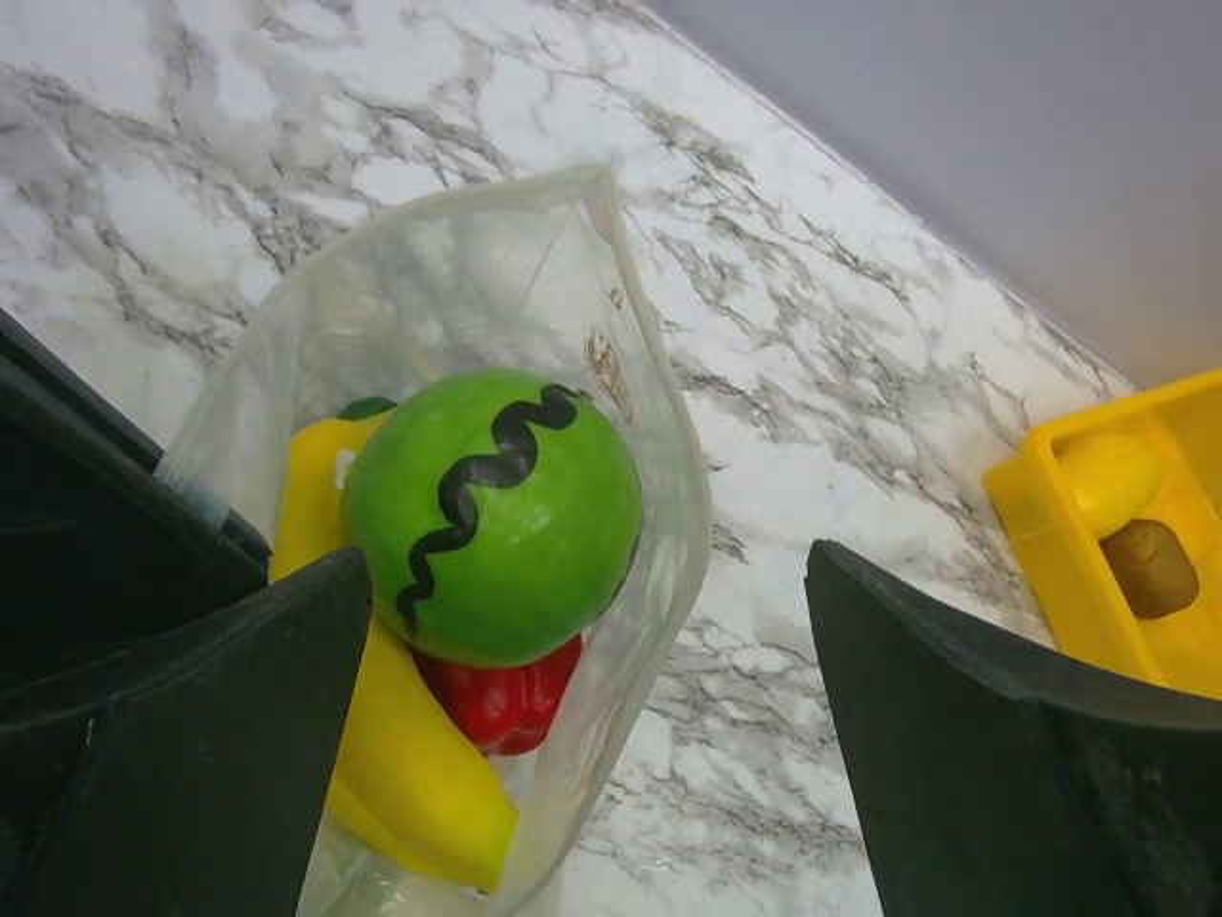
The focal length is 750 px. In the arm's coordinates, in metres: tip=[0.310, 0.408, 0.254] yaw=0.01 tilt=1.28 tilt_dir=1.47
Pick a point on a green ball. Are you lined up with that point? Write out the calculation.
Green ball: pixel (493, 514)
Where the gripper would land if lowered vertically: (545, 596)
Gap right in the image ≈ -0.015 m
Gap up in the image ≈ 0.016 m
Image right, in the arm's axes = (cos(yaw), sin(yaw)) = (cos(0.01), sin(0.01)) = (1.000, 0.010)
Image up, in the arm's axes = (-sin(yaw), cos(yaw)) = (-0.010, 1.000)
Move = gap right × image right + gap up × image up = -0.015 × (1.000, 0.010) + 0.016 × (-0.010, 1.000) = (-0.015, 0.016) m
New position = tip + move = (0.310, 0.408) + (-0.015, 0.016) = (0.295, 0.424) m
Length of the move = √((-0.015)² + 0.016²) = 0.022 m
Lined up (within 0.02 m)? 0.022 ≥ 0.02, so no
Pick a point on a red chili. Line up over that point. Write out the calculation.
Red chili: pixel (503, 707)
Where the gripper would land if lowered vertically: (545, 596)
Gap right in the image ≈ 0.001 m
Gap up in the image ≈ -0.022 m
Image right, in the arm's axes = (cos(yaw), sin(yaw)) = (cos(0.01), sin(0.01)) = (1.000, 0.010)
Image up, in the arm's axes = (-sin(yaw), cos(yaw)) = (-0.010, 1.000)
Move = gap right × image right + gap up × image up = 0.001 × (1.000, 0.010) + (-0.022) × (-0.010, 1.000) = (0.001, -0.022) m
New position = tip + move = (0.310, 0.408) + (0.001, -0.022) = (0.311, 0.386) m
Length of the move = √(0.001² + (-0.022)²) = 0.022 m
Lined up already (within 0.02 m)? 0.022 ≥ 0.02, so no
